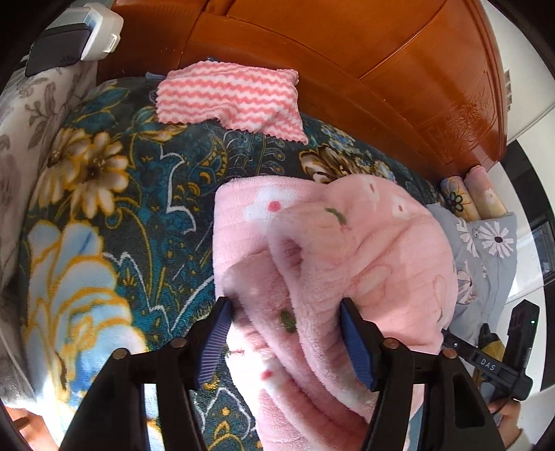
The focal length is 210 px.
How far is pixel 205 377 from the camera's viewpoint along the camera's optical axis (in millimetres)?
69

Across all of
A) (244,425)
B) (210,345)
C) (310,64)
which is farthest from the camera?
(310,64)

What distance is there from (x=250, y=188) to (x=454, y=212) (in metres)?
1.039

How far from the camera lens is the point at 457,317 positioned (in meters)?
0.344

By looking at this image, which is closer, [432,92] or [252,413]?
[252,413]

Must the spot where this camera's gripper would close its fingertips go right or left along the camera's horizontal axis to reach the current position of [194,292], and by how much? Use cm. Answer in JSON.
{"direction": "left", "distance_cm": 5.4}

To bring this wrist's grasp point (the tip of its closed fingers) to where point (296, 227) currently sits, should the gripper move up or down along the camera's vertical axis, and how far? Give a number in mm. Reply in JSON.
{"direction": "up", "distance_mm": 43}

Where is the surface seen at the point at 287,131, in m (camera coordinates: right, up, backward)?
(0.009, 0.145, -0.248)

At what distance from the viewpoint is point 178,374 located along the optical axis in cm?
5.6

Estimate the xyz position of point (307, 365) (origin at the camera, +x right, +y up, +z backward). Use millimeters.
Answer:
(15, -65, -102)

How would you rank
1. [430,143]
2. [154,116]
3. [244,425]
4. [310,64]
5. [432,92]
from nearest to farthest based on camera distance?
[244,425] → [154,116] → [310,64] → [432,92] → [430,143]

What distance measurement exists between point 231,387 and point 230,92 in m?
0.273

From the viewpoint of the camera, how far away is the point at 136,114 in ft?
0.434

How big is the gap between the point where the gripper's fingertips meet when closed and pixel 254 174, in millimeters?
119

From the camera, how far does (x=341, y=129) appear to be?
40.4cm

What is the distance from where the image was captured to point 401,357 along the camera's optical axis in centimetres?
6.3

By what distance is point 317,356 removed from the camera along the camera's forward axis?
0.096m

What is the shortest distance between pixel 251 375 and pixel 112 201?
14.2cm

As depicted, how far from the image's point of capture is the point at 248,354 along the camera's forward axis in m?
0.110

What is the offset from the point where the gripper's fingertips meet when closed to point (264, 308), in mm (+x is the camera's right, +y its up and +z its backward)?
(-9, 0, 19)

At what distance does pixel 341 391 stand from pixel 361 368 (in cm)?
2.9

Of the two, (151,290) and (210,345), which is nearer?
(210,345)

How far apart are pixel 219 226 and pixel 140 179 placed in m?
0.071

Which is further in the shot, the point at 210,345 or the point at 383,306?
the point at 383,306

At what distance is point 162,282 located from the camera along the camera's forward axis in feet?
0.372

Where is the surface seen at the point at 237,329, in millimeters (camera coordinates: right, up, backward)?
(-25, -49, -115)

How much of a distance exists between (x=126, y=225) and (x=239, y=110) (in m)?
0.170
